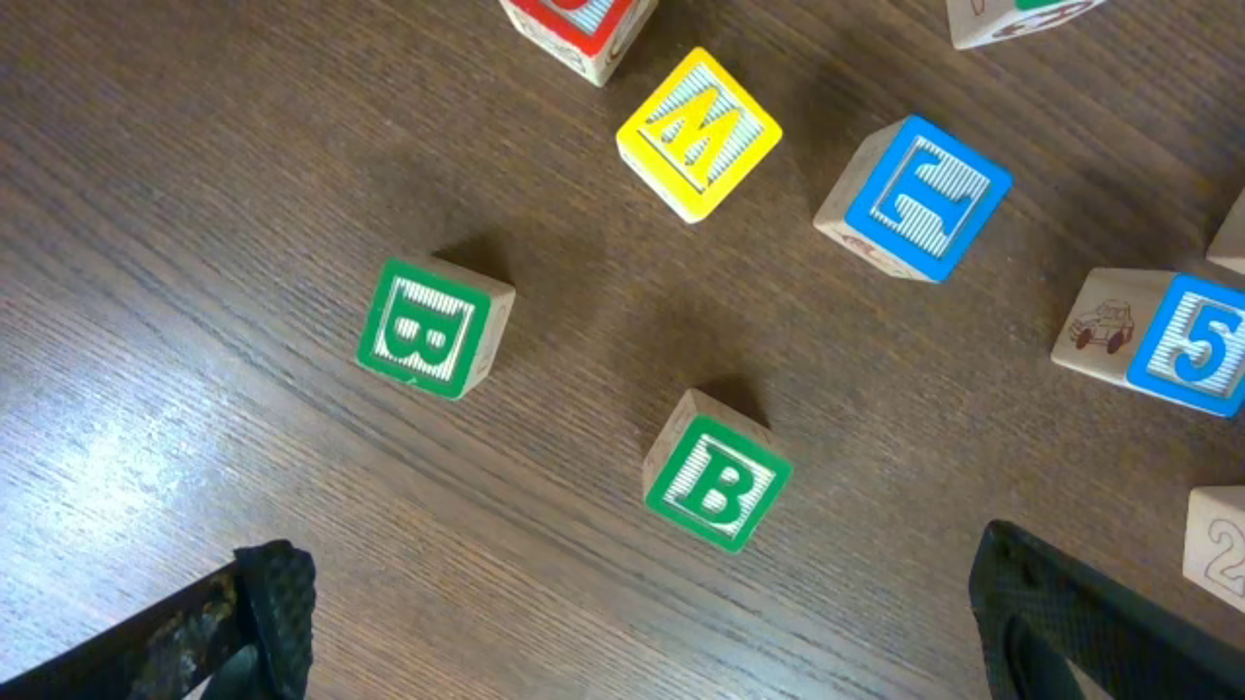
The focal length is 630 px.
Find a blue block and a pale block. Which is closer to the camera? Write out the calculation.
Blue block: pixel (1187, 368), depth ≈ 15.6 cm
Pale block: pixel (1216, 504), depth ≈ 18.5 cm
Depths: 15.6 < 18.5
Closer: blue block
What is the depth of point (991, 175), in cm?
15.1
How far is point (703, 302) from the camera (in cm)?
19.1
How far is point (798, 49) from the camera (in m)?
0.18
